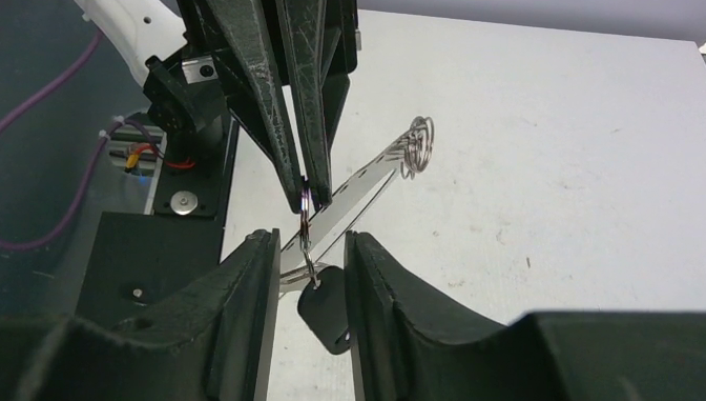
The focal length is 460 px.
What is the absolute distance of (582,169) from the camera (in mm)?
612

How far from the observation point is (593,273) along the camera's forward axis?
54.5 cm

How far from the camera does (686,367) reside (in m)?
0.034

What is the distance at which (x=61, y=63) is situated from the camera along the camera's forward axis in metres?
0.562

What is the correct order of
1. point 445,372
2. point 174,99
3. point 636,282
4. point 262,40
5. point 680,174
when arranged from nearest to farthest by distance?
point 445,372 < point 262,40 < point 174,99 < point 636,282 < point 680,174

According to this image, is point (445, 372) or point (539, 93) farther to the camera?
point (539, 93)

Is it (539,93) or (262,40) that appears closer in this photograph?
(262,40)

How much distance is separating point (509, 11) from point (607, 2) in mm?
148

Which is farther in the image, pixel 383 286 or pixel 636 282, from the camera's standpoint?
pixel 636 282

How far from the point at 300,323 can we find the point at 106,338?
0.441 m

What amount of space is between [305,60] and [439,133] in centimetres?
48.2

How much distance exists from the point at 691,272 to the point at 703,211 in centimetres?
9.7

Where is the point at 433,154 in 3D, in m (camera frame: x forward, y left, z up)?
(0.587, -0.101, 0.059)

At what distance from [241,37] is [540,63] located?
65.3 centimetres

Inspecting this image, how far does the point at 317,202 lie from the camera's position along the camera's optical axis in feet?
0.482

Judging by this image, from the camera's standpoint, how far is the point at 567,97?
668 mm

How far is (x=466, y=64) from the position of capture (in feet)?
2.193

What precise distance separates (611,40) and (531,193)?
0.348 metres

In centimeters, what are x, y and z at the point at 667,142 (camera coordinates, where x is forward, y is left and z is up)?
(65.7, -43.5, 8.1)

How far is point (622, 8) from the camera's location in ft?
2.386

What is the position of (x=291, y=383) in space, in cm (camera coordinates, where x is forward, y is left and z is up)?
(43.9, 6.0, -17.5)

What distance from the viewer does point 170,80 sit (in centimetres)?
40.2

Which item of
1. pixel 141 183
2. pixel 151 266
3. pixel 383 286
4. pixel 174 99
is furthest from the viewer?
pixel 141 183
